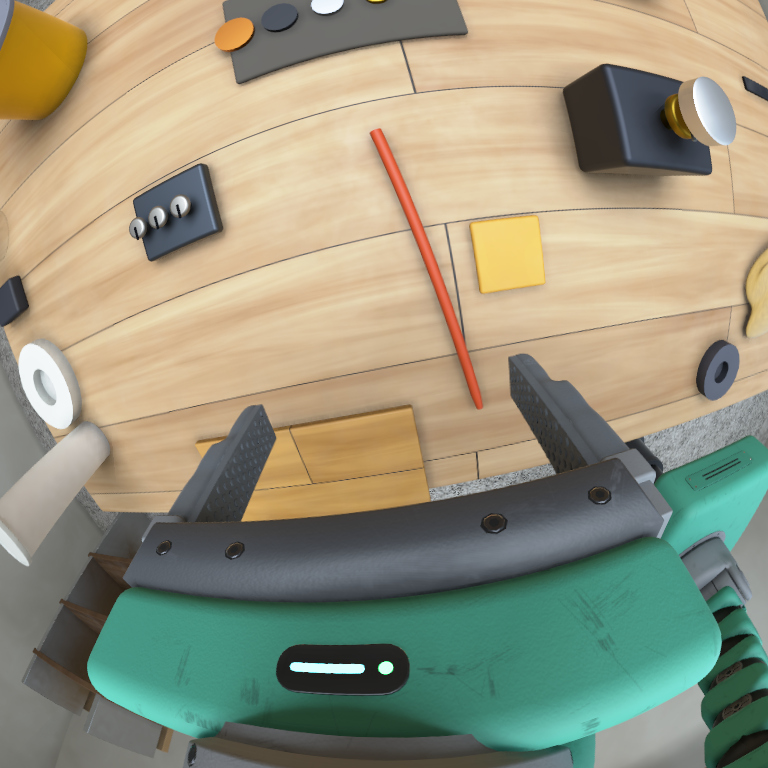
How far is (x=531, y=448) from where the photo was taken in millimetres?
434

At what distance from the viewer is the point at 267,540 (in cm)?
6.2

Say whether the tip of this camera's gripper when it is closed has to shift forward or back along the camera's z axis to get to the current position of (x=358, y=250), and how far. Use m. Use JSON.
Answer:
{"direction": "forward", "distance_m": 0.176}

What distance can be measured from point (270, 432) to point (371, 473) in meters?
0.298

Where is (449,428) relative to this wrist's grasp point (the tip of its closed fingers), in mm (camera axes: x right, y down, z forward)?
(80, 47, 267)

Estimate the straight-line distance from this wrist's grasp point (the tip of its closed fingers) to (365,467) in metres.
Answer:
0.298

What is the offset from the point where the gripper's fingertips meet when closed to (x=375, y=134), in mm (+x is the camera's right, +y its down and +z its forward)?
(-8, -238, 113)

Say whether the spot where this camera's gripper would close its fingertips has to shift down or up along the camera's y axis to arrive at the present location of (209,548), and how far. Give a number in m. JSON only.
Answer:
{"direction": "down", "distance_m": 0.028}

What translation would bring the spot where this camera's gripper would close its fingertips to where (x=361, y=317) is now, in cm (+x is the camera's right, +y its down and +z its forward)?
(-2.4, -7.7, 20.7)

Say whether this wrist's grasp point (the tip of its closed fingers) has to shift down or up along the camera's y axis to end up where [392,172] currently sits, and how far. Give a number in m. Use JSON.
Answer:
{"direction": "up", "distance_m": 0.203}

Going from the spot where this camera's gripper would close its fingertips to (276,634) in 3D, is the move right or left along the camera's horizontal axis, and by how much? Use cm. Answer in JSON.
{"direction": "left", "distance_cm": 1.7}

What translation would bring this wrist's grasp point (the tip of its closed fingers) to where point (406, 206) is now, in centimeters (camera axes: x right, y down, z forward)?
(2.1, -17.3, 14.5)

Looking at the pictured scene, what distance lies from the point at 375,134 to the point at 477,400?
30.1 centimetres

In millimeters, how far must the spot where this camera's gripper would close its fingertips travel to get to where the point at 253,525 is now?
93

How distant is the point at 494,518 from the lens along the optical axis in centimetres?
5.6

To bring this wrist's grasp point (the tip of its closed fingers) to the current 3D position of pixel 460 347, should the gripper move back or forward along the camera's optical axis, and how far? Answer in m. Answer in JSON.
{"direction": "forward", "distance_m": 0.208}

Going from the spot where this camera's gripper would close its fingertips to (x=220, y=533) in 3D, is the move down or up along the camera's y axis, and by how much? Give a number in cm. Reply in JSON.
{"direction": "down", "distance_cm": 2.5}

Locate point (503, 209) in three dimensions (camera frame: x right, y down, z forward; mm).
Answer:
(120, -175, 305)

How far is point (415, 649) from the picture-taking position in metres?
0.037
